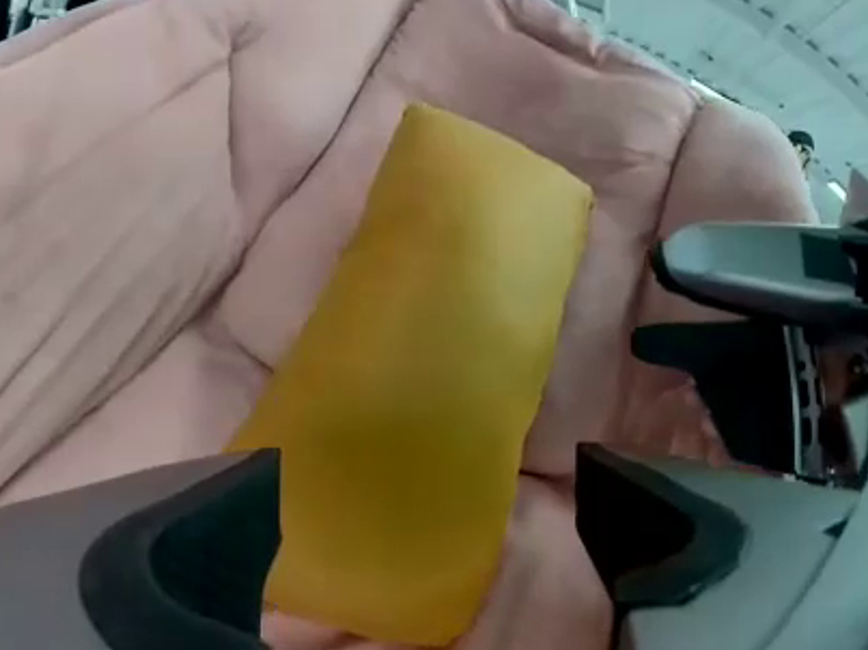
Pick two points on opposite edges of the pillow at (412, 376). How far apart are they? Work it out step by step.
True size ~ 13.5 cm
Opposite edges: (298, 340), (532, 415)
Apparent size = sqrt((532 - 298)**2 + (415 - 340)**2) = 246 px
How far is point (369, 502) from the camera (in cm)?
13.2
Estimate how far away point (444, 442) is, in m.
0.15
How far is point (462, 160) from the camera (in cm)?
20.4
